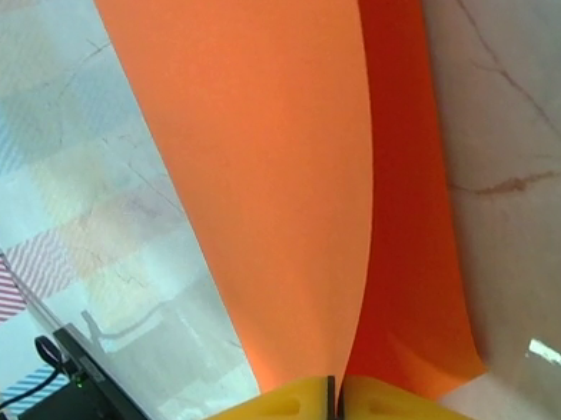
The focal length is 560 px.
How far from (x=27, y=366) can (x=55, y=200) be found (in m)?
0.56

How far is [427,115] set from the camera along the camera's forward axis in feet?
0.25

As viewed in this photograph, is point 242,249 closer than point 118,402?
Yes

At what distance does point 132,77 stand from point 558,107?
0.11 metres

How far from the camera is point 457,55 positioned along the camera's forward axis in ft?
0.22

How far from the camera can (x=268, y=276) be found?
13.6cm

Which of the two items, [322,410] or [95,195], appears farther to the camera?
[95,195]

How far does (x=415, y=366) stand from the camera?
0.10 m

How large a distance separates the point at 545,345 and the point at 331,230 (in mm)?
41

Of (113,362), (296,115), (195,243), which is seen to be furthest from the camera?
(113,362)

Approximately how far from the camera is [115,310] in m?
0.32

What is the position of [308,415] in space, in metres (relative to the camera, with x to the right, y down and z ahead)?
(0.004, 0.027, 0.075)

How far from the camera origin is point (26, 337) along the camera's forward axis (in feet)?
2.53

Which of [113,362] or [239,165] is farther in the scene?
[113,362]

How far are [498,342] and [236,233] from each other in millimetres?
70

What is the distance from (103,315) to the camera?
1.141 feet

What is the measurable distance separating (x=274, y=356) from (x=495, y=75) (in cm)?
11.3

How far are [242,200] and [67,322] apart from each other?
425mm

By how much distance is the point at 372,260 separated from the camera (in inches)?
3.68

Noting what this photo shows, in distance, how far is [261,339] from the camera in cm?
16.1

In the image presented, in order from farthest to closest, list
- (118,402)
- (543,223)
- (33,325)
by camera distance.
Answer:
1. (33,325)
2. (118,402)
3. (543,223)

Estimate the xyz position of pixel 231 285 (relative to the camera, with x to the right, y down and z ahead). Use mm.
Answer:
(-13, 21, 159)

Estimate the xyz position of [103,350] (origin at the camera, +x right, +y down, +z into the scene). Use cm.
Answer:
(-12.6, 10.1, 41.7)
